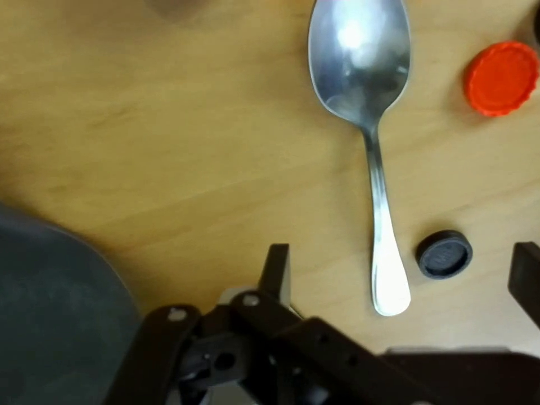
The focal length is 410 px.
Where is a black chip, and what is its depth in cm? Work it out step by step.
Pixel: (445, 255)
Edge pixels: (418, 267), (468, 242)
Span in pixels = √((468 − 418)² + (267 − 242)²) = 56 px
True span ≈ 3.1 cm
Distance = focal length × true span / span in pixels = 410 × 3.1 / 56 = 22.7 cm
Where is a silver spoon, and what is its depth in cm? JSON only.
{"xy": [360, 67], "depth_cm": 17.2}
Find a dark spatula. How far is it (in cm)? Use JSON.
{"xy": [47, 314], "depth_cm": 20.3}
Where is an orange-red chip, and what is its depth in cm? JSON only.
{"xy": [502, 79], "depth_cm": 18.2}
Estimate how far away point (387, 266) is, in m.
0.239
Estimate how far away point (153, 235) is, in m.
0.210
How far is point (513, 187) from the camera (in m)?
0.221
